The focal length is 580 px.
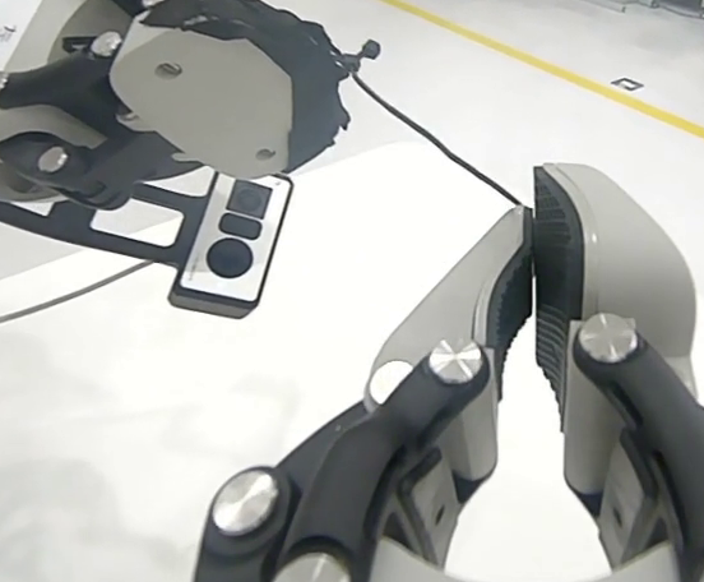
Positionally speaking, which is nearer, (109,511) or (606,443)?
(606,443)

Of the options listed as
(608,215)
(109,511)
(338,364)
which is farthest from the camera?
(338,364)

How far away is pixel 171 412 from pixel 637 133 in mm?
2135

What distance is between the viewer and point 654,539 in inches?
2.76

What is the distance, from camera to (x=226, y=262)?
0.28 metres

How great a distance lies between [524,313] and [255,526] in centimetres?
5.9

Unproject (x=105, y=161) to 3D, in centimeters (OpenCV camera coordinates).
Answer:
(-6.6, -3.9, 18.7)

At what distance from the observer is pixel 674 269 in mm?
89

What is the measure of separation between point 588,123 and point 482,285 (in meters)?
2.30

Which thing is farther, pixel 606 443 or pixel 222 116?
pixel 222 116

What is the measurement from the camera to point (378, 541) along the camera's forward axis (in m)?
0.07

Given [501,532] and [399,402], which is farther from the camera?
[501,532]

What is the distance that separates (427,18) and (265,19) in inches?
128.24

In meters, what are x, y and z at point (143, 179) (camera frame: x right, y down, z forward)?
(-0.060, -0.036, 0.198)

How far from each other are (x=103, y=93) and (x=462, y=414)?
0.14 meters

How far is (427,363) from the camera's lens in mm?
87

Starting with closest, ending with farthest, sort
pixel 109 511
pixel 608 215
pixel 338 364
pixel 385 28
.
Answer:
1. pixel 608 215
2. pixel 109 511
3. pixel 338 364
4. pixel 385 28

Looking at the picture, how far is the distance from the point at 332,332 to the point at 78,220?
0.667 ft

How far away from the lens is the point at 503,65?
8.380 ft

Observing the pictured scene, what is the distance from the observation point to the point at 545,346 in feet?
0.37

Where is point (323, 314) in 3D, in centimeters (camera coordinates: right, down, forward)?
(-1.5, 1.5, 46.7)

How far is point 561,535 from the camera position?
31.8 cm

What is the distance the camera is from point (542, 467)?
0.35 metres
